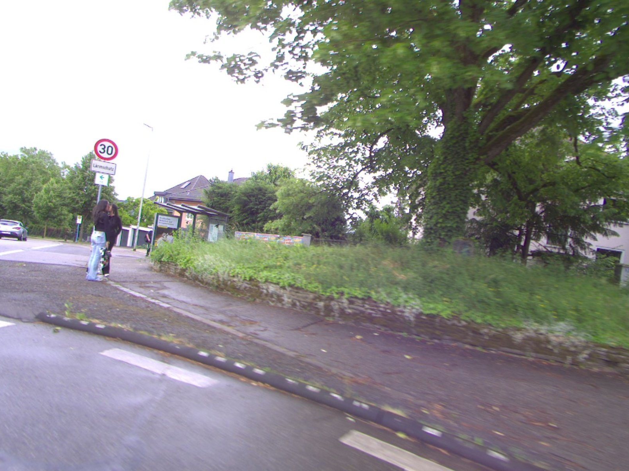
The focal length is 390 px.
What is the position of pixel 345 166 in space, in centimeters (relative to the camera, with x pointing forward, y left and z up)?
(1385, -113, 238)

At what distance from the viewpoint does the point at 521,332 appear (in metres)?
5.76

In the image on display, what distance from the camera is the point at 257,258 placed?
9.28m

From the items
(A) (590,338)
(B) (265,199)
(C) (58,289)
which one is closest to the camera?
(A) (590,338)

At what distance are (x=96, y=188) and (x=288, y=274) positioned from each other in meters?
49.1

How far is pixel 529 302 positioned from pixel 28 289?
27.5 feet

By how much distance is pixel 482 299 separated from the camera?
6.25 m

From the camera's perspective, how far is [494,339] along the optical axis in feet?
19.3

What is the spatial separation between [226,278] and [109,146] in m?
5.52

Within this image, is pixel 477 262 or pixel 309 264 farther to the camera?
pixel 309 264

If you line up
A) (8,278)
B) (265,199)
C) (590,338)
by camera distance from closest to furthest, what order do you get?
1. (590,338)
2. (8,278)
3. (265,199)

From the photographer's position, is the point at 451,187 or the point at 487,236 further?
the point at 487,236

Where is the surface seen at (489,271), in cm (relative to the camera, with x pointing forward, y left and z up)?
(689, -319, -63)

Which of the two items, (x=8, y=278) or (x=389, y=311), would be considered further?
(x=8, y=278)

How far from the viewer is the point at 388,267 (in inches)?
308

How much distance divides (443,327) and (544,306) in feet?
5.12

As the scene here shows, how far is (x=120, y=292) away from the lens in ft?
25.1

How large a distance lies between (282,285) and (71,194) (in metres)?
50.1

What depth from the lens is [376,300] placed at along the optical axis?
21.7 ft

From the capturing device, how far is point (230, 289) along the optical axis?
8.47m

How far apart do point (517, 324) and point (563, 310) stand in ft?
2.61

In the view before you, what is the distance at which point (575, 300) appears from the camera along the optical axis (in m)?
6.33

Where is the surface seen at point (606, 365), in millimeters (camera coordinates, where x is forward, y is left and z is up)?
(5476, -4310, -1852)
